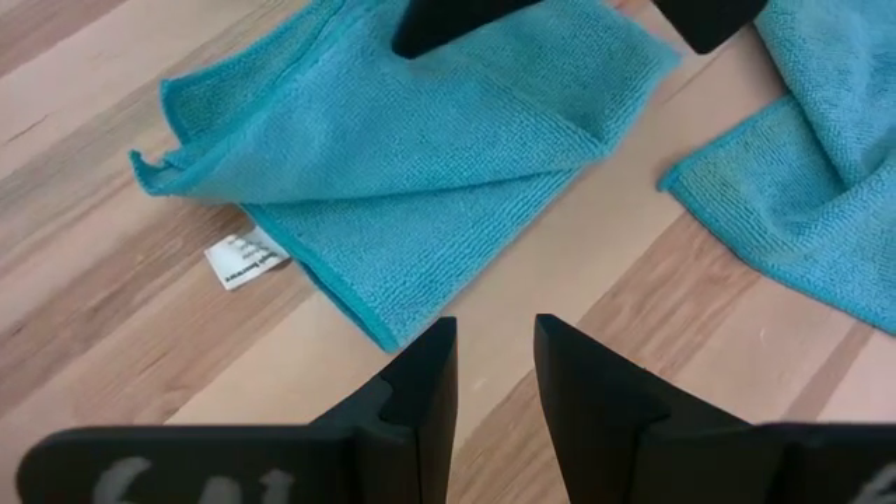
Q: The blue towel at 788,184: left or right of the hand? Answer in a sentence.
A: To center on the blue towel at 788,184, the arm must translate right.
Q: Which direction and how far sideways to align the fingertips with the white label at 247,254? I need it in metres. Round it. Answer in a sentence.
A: The arm's lateral step to align the jaws with the white label at 247,254 is 0.10 m to the left.
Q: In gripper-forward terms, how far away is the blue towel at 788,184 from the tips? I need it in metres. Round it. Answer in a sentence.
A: The axial distance from the jaws to the blue towel at 788,184 is 0.12 m.
